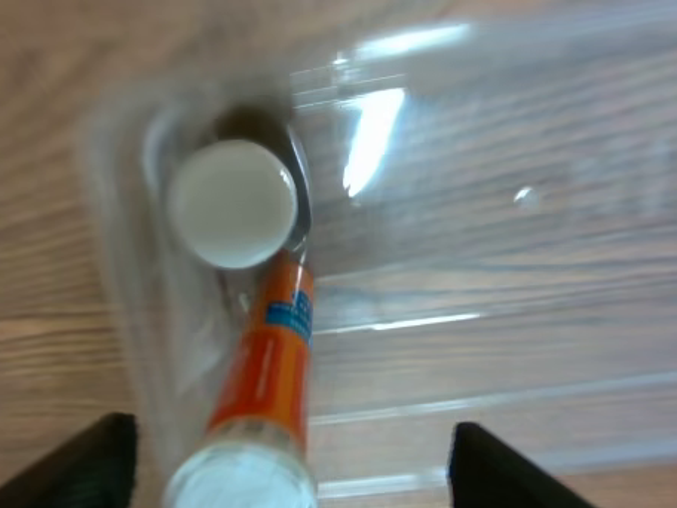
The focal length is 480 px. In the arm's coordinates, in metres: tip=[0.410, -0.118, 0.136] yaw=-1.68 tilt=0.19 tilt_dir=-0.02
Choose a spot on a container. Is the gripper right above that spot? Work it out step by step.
Container: pixel (532, 146)
Going straight down, the gripper lands at: (293, 285)
Gap right in the picture ≈ 0.108 m
Gap up in the picture ≈ 0.054 m
Picture right, in the arm's axes = (cos(yaw), sin(yaw)) = (cos(-1.68), sin(-1.68)) = (-0.109, -0.994)
Picture up, in the arm's axes = (-sin(yaw), cos(yaw)) = (0.994, -0.109)
Move = gap right · picture right + gap up · picture up = 0.108 · (-0.109, -0.994) + 0.054 · (0.994, -0.109) = (0.042, -0.113) m
Target = tip + move = (0.410, -0.118) + (0.042, -0.113) = (0.452, -0.231) m
Distance to move = √(0.042² + (-0.113)²) = 0.121 m
Lined up (within 0.02 m)? 0.121 ≥ 0.02, so no
